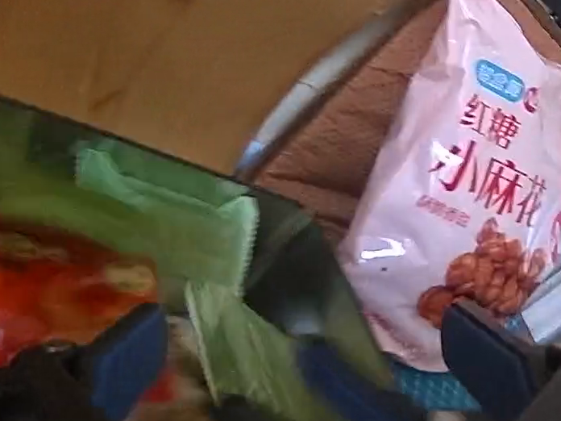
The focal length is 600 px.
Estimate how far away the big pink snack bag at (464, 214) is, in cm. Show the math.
True size ≈ 20.7 cm
Opposite edges: (401, 359), (536, 52)
Apparent size = √((536 − 401)² + (359 − 52)²) = 335 px
Distance = focal length × true size ÷ apparent size = 600 × 20.7 ÷ 335 = 37.1 cm
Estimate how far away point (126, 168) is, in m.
0.234
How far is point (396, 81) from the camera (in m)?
0.365
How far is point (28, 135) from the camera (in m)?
0.207
